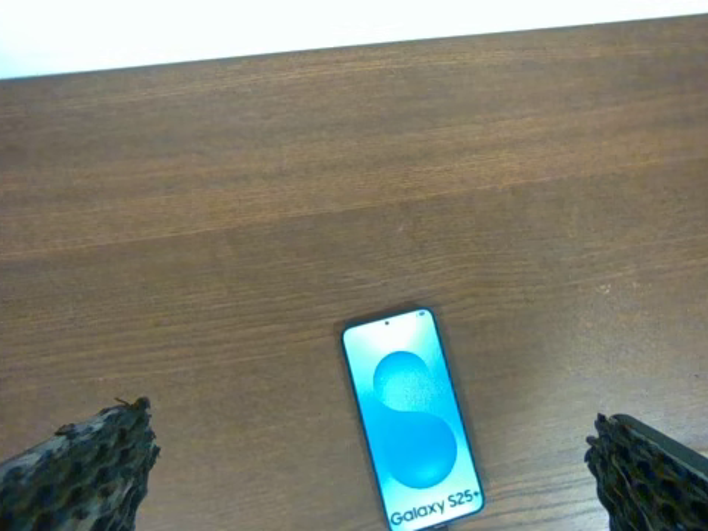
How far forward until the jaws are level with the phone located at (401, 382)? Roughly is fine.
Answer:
about 0.22 meters
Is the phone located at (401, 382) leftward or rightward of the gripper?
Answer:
right
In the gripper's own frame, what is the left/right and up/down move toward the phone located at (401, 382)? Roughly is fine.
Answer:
0.02 meters to the right, then 0.17 meters down
